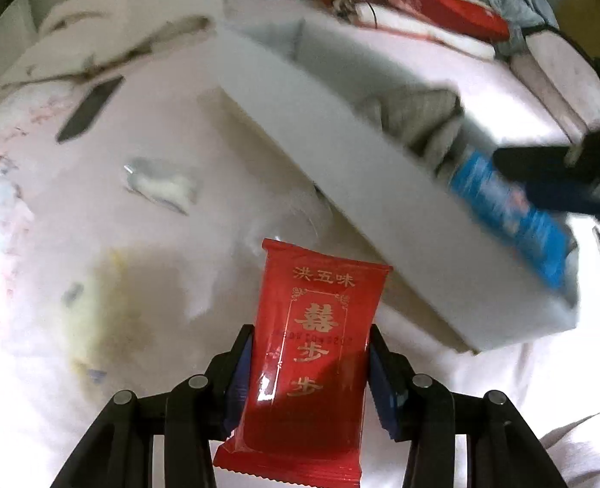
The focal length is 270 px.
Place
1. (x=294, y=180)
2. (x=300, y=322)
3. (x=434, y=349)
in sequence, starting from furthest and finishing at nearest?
(x=294, y=180) > (x=434, y=349) > (x=300, y=322)

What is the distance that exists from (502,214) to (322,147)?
0.104 meters

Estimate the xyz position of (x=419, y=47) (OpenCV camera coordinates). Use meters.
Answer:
(0.238, -0.414, 0.393)

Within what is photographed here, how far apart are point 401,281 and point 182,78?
0.368m

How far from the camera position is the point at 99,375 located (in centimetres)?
13.3

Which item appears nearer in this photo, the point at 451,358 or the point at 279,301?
the point at 279,301

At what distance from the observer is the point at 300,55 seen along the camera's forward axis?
0.216 m

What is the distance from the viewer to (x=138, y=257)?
175 millimetres

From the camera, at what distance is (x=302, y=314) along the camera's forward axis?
104mm

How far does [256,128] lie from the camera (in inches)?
9.24

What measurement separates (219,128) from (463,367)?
0.291 metres

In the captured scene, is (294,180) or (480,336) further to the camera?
(294,180)

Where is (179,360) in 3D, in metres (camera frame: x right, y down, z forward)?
(-0.078, 0.073, 0.145)

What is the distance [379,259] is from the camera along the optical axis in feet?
0.592

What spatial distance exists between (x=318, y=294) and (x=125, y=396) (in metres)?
0.084

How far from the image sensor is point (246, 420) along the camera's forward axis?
0.272ft

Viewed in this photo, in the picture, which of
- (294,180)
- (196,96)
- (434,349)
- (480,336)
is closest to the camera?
(480,336)

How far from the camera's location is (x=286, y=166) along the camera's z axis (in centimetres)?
21.4

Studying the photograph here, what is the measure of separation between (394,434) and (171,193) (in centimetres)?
22.0

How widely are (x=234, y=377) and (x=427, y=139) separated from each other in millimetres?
161

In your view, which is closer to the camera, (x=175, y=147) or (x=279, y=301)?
(x=279, y=301)

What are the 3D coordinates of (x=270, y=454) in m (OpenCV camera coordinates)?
(-0.012, 0.078, 0.076)

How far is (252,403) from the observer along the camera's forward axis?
0.087m
